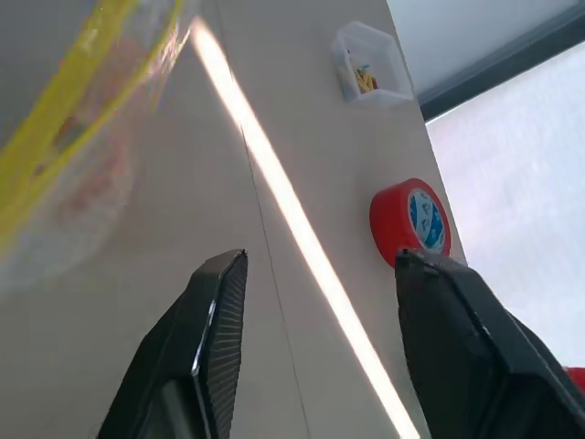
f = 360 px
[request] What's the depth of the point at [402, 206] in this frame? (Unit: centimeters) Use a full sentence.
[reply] Looking through the camera, the point at [402, 206] is about 38.8cm away.
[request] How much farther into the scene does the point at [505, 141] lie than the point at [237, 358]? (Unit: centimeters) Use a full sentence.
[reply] From the camera, the point at [505, 141] is more distant than the point at [237, 358] by 68.7cm.
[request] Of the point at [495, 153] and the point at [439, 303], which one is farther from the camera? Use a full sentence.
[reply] Of the two, the point at [439, 303] and the point at [495, 153], the farther is the point at [495, 153].
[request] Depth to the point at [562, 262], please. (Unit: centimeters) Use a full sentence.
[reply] The z-distance from the camera to the point at [562, 262] is 68.0cm.
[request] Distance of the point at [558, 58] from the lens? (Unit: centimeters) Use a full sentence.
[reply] From the viewpoint of this photo, the point at [558, 58] is 73.8cm away.
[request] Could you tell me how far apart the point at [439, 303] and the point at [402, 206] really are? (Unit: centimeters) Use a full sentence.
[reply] Taking depth into account, the point at [439, 303] and the point at [402, 206] are 33.2cm apart.
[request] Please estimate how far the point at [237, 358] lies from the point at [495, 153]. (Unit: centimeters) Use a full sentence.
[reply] A string stretched from the point at [237, 358] to the point at [495, 153] would measure 85.4cm.
